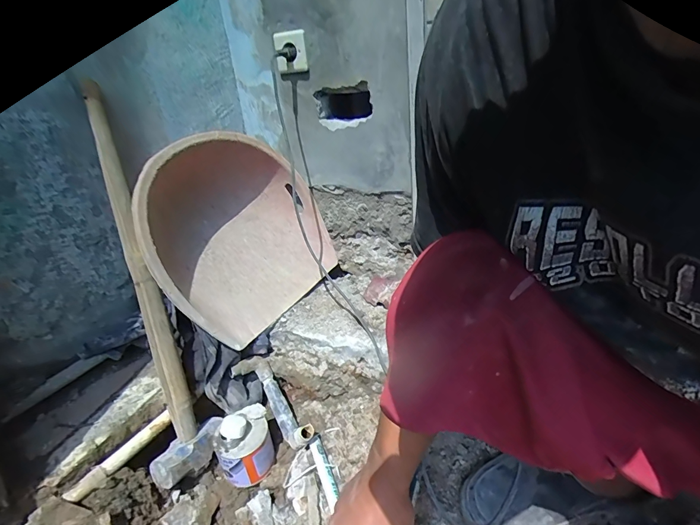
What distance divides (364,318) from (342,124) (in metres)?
0.44

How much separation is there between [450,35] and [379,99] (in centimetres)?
56.8

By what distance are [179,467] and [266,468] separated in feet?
0.50

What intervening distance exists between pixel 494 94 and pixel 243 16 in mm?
683

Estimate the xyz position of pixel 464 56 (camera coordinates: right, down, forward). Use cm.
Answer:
(7.1, -12.8, 23.3)

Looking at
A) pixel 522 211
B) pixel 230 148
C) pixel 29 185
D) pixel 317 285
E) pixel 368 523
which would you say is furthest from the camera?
pixel 317 285

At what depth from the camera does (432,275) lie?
0.27 metres

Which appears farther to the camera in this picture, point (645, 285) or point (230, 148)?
point (230, 148)

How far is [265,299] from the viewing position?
2.926 ft

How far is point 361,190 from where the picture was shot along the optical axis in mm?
914

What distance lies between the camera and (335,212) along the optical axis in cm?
98.4

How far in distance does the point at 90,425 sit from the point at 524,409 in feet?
2.60

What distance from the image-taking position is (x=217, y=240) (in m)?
0.90

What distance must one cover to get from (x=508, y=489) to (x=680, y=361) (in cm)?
38.7

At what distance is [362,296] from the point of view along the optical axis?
94.1 centimetres

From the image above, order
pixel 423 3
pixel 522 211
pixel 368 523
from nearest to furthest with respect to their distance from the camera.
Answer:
pixel 522 211 < pixel 368 523 < pixel 423 3

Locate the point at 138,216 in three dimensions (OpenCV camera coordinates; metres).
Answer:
(-0.389, -0.084, 0.690)

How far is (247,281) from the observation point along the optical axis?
2.964ft

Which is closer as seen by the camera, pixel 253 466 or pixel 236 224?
pixel 253 466

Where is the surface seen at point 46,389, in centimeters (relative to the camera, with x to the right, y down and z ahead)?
(-59.7, 25.0, 74.0)

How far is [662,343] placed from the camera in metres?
0.22

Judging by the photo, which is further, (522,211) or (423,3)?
(423,3)

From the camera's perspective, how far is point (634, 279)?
0.642ft
